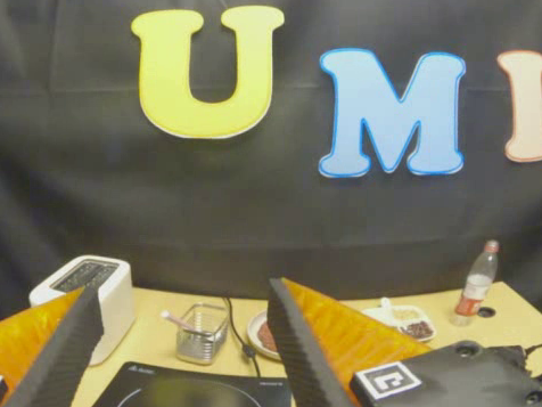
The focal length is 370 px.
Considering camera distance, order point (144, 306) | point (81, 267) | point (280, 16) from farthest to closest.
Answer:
1. point (144, 306)
2. point (280, 16)
3. point (81, 267)

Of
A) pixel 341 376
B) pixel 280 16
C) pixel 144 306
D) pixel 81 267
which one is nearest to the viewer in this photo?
pixel 341 376

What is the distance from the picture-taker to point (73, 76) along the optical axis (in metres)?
0.776

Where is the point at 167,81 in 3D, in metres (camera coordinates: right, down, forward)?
(-0.241, -0.329, 0.795)

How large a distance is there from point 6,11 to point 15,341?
1117 millimetres

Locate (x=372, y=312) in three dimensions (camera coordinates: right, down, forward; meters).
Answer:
(0.269, 0.319, 0.867)

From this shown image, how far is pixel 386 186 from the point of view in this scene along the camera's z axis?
34.65 inches

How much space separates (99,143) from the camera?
822 mm

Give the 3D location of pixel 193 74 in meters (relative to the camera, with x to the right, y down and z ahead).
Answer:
(-0.180, -0.349, 0.804)

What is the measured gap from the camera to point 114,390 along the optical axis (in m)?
0.508

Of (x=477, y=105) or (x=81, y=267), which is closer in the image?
(x=81, y=267)

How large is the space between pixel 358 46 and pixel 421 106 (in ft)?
0.768

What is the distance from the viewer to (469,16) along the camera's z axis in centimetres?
78.2

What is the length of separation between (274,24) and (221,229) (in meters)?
0.584

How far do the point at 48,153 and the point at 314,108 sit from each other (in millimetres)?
702

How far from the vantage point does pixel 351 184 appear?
0.877 metres

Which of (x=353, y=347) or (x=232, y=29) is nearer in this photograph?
(x=353, y=347)

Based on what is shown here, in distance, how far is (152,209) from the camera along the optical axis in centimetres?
87.6

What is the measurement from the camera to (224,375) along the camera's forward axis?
0.591 metres

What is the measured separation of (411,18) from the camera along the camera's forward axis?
0.787 metres

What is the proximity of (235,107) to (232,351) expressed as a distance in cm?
62.6

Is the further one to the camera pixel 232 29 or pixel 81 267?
pixel 232 29

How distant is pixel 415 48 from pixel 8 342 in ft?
3.214
